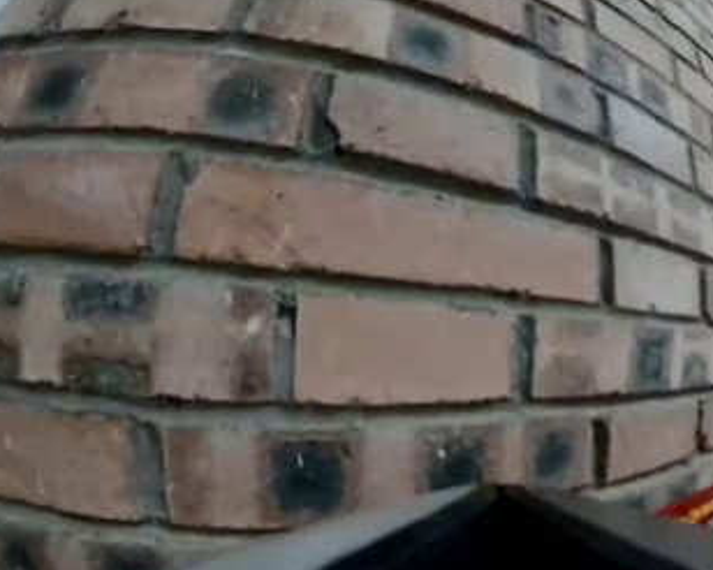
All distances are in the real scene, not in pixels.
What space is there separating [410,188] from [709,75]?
16.84 inches

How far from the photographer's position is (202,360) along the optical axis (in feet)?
0.513

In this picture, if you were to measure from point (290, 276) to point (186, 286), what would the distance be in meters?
0.046

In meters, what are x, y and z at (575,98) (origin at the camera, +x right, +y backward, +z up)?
(0.144, -0.200, 0.139)

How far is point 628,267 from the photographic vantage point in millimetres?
188

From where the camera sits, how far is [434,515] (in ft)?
0.262

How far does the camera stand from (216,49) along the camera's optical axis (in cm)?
17.6

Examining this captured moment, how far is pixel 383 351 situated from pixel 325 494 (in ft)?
0.241

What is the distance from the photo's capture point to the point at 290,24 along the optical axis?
0.182 m

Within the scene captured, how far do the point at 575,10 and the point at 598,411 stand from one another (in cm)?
32.4

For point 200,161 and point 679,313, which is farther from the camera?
point 679,313

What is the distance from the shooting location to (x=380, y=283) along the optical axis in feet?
0.554

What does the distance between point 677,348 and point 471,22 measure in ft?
0.925

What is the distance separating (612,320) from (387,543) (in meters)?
0.197

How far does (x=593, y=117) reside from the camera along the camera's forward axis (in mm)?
200

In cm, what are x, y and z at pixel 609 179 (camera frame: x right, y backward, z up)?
(16.8, -19.5, 7.9)

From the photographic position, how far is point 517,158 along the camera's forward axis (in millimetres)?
187

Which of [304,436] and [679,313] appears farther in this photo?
[679,313]

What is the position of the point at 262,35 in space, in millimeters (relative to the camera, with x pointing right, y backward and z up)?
(-58, -179, 133)

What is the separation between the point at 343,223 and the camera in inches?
6.72
